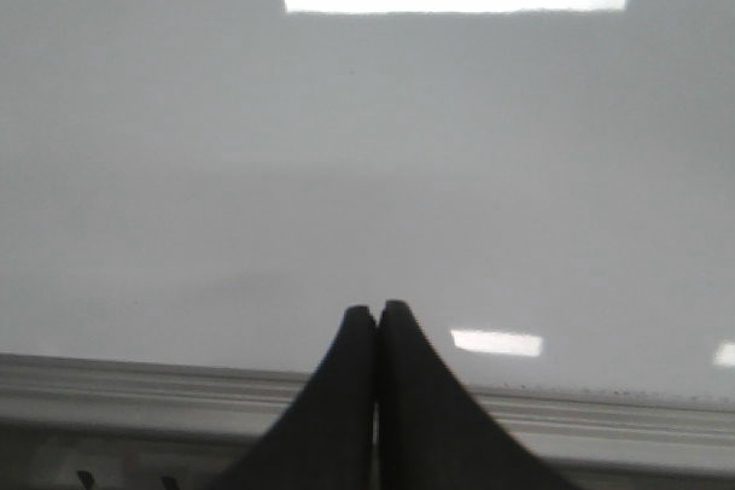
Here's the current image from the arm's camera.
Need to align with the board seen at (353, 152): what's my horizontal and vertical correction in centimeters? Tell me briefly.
Move the gripper 0.9 cm to the left and 1.5 cm up.

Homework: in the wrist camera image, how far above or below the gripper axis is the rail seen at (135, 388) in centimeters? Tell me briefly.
Estimate: 4.9 cm down.

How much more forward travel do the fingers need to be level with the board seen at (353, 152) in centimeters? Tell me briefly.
About 8.3 cm.

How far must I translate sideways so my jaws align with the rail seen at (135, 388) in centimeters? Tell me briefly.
Looks like 7.4 cm to the left.

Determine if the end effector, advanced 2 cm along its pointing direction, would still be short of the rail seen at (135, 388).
yes

